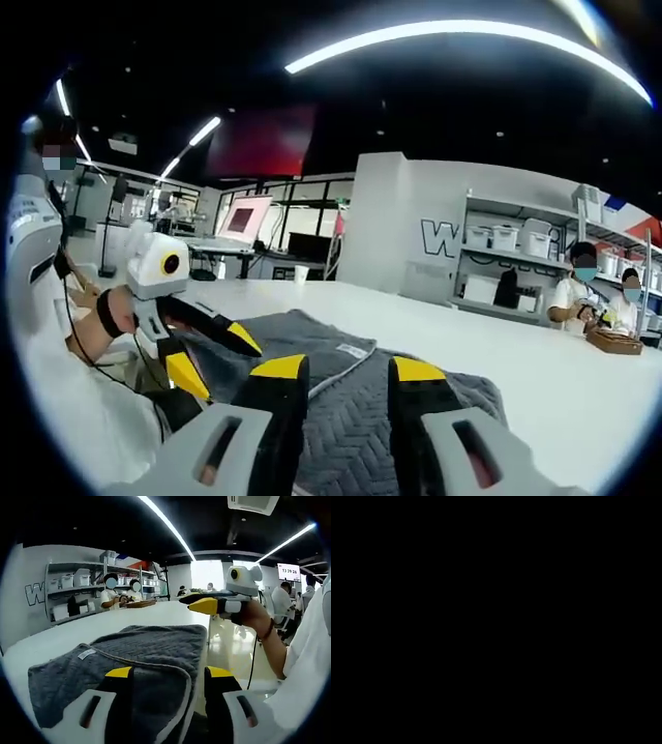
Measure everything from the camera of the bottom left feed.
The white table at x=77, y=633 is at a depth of 0.41 m.
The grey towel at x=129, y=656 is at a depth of 0.24 m.
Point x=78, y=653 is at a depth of 0.22 m.
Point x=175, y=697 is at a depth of 0.12 m.
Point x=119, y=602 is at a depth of 1.49 m.
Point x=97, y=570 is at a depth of 2.48 m.
